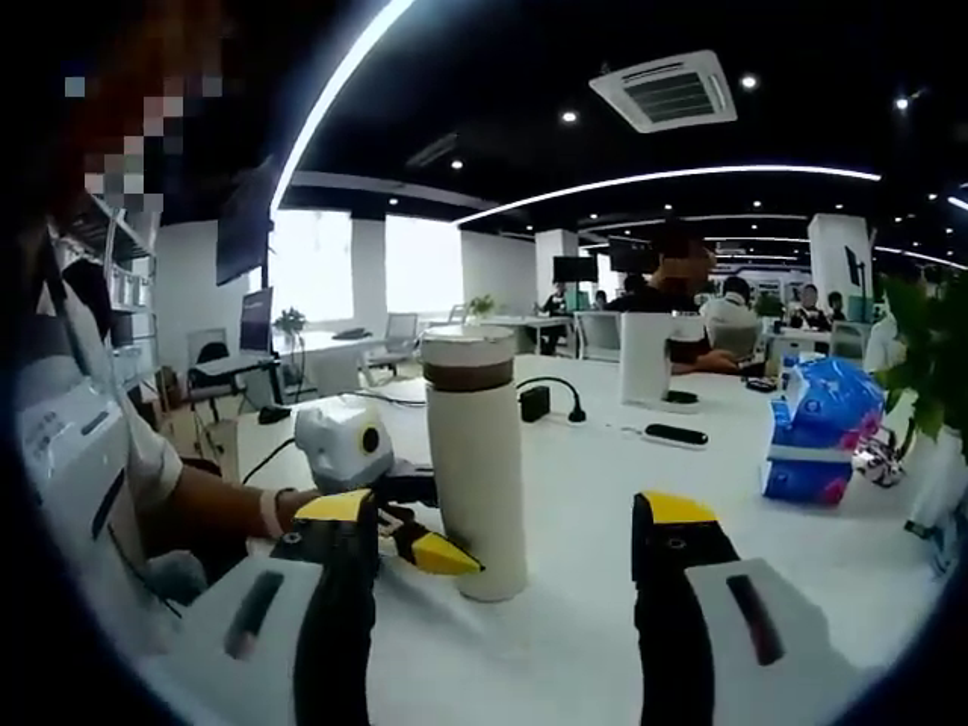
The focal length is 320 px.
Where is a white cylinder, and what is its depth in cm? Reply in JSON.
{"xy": [469, 362], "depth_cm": 17.6}
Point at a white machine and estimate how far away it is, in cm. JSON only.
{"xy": [646, 331], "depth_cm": 67.0}
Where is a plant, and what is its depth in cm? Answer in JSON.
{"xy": [478, 306], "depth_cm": 465.9}
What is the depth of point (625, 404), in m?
0.70
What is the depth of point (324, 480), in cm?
22.9
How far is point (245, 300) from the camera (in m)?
1.00
